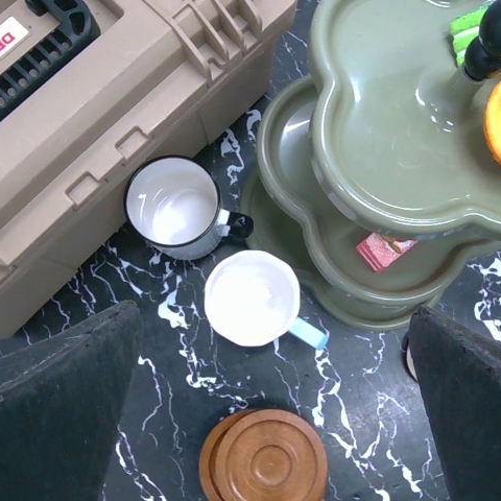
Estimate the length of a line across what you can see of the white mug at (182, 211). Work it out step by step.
True span ≈ 8.6 cm
Opposite edges: (150, 243), (214, 182)
Span in the image = sqrt((214 - 150)^2 + (243 - 182)^2) = 88 px
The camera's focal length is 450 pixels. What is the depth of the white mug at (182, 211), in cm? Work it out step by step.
Distance = focal length * true span / span in the image = 450 * 8.6 / 88 = 44.0 cm
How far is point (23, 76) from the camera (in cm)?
30.6
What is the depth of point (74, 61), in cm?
30.3
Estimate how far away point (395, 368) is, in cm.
49.4
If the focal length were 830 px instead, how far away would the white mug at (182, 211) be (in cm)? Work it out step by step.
Distance = focal length * true span / span in the image = 830 * 8.6 / 88 = 81.1 cm
